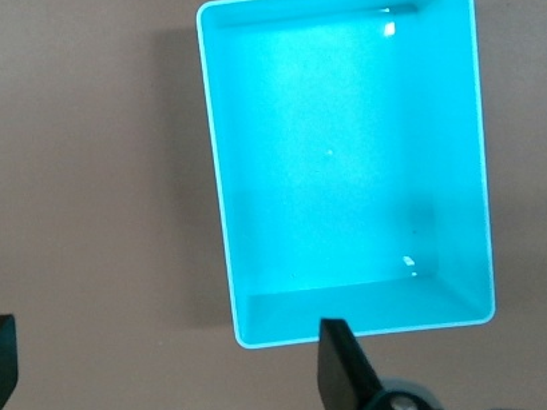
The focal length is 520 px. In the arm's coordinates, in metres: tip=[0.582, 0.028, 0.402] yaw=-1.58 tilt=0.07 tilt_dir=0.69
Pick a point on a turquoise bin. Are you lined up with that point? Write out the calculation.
Turquoise bin: pixel (344, 107)
Going straight down, the gripper lands at: (209, 172)
Error right in the image ≈ 0.145 m
Error up in the image ≈ 0.069 m
Image right, in the arm's axes = (cos(yaw), sin(yaw)) = (cos(-1.58), sin(-1.58)) = (-0.009, -1.000)
Image up, in the arm's axes = (-sin(yaw), cos(yaw)) = (1.000, -0.009)
Move = error right * image right + error up * image up = 0.145 * (-0.009, -1.000) + 0.069 * (1.000, -0.009) = (0.068, -0.146) m
New position = tip + move = (0.582, 0.028) + (0.068, -0.146) = (0.650, -0.118) m
Length of the move = sqrt(0.068^2 + (-0.146)^2) = 0.161 m
Lined up (within 0.02 m)? 0.161 >= 0.02, so no
